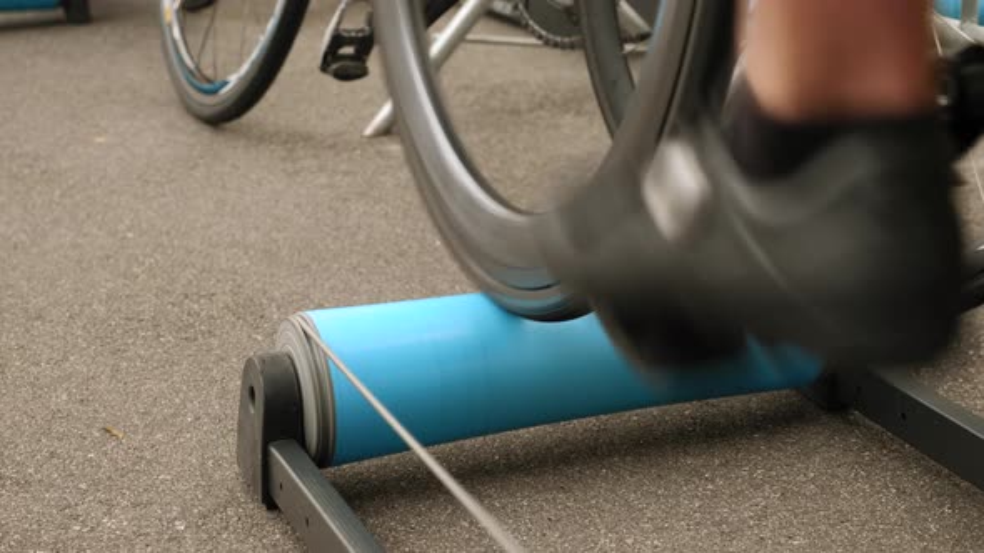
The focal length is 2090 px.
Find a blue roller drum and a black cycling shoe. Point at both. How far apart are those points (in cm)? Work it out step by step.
Blue roller drum: pixel (487, 375), depth ≈ 156.7 cm
Black cycling shoe: pixel (771, 250), depth ≈ 108.1 cm
Offset across the image ≈ 17.2 cm
Depth offset = 156.7 - 108.1 = 48.6 cm
Distance = sqrt(offset across the image^2 + depth offset^2) = sqrt(17.2^2 + 48.6^2) = 51.6 cm
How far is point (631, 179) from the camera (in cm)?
117.5
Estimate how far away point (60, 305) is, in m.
1.960
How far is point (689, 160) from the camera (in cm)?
113.2
